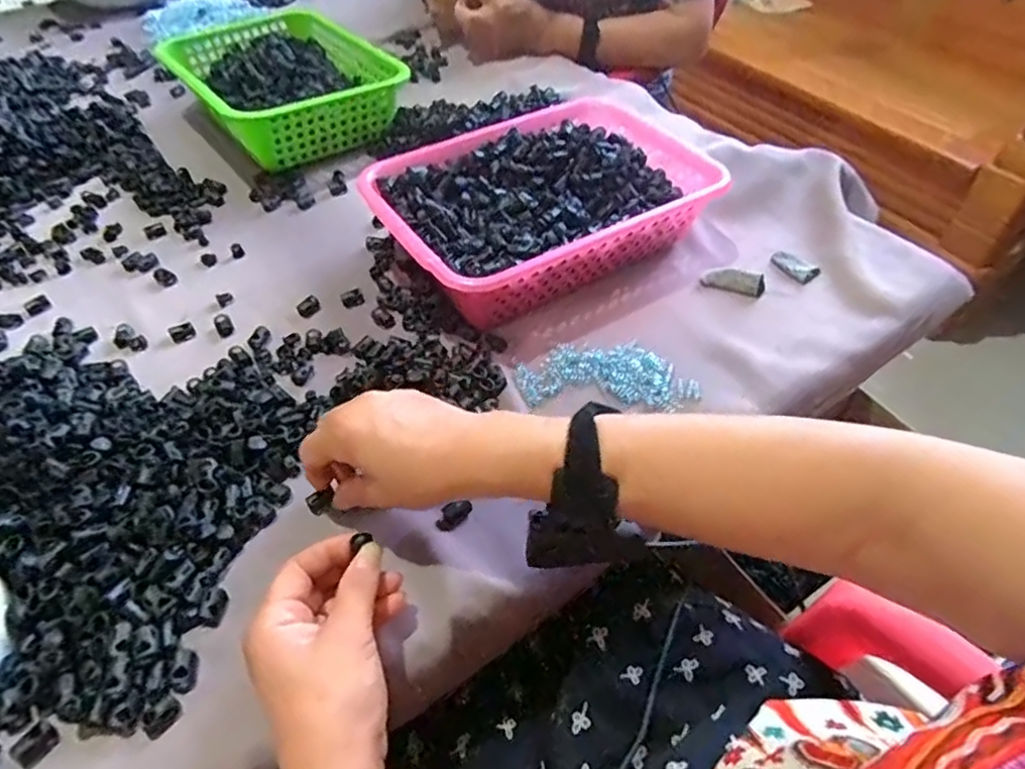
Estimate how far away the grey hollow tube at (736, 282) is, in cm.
59.9
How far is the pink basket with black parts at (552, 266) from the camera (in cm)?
61.8
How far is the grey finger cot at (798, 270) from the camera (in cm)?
62.7
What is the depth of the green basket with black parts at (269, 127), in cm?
79.3
